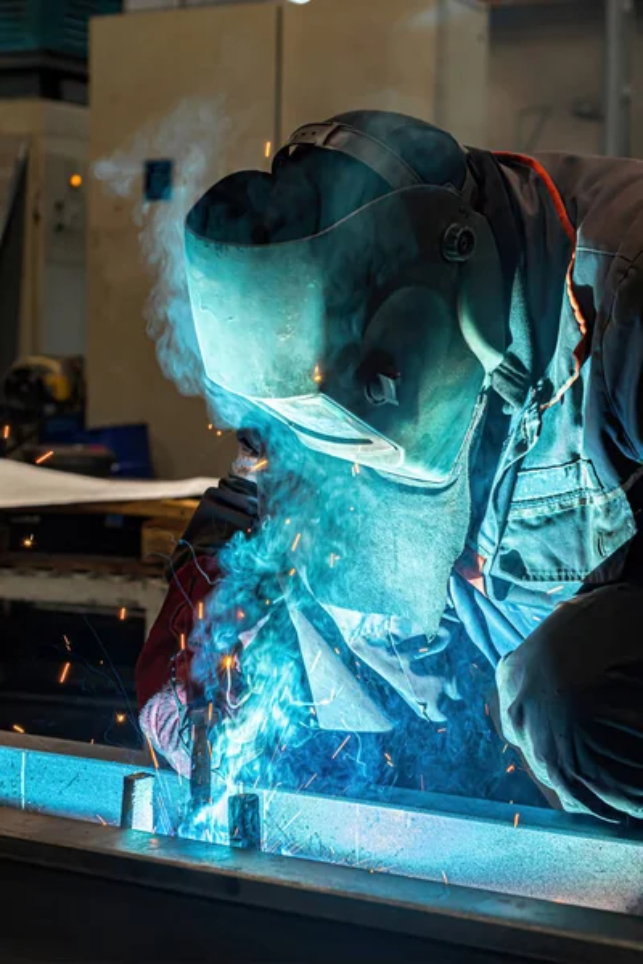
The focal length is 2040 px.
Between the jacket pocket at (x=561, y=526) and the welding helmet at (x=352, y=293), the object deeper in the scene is the jacket pocket.
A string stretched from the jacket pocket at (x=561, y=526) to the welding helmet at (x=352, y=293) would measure 1.3 feet.
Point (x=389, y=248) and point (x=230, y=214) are 0.4 feet apart.
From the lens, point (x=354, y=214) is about 5.2 feet away.
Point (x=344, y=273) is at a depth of 5.2 feet.
